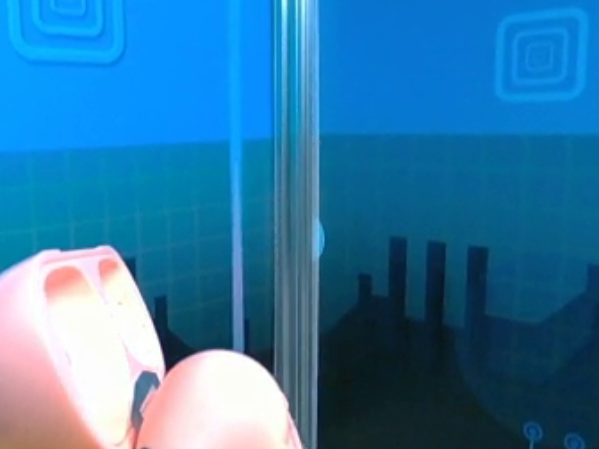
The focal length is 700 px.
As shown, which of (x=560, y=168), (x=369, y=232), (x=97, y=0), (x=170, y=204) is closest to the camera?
(x=97, y=0)

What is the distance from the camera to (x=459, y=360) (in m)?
0.723

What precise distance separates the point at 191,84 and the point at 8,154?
213mm

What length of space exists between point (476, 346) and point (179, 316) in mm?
297

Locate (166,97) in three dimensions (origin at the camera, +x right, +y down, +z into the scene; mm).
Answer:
(-130, -124, 669)

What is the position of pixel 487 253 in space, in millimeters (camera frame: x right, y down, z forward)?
(176, 28, 691)

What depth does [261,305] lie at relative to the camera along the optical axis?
804 millimetres

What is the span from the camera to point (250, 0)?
745 mm

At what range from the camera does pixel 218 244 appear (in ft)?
2.432

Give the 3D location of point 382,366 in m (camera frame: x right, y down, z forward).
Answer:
(0.089, 0.156, 0.781)

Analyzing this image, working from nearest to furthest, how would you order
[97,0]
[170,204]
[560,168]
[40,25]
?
[40,25] → [97,0] → [560,168] → [170,204]

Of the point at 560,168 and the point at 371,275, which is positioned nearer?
the point at 560,168

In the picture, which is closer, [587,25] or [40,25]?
[40,25]

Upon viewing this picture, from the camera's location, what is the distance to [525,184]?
66.2 centimetres

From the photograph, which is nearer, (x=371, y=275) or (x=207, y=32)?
(x=207, y=32)

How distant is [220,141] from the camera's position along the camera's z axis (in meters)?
0.730

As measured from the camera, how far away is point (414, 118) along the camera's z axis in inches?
28.36

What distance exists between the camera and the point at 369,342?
2.583 ft

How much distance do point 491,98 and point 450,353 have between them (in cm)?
25.4

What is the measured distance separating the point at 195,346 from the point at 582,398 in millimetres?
369

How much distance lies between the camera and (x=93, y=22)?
0.599 m

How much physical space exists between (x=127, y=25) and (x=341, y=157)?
276 millimetres

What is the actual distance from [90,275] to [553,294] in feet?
2.067
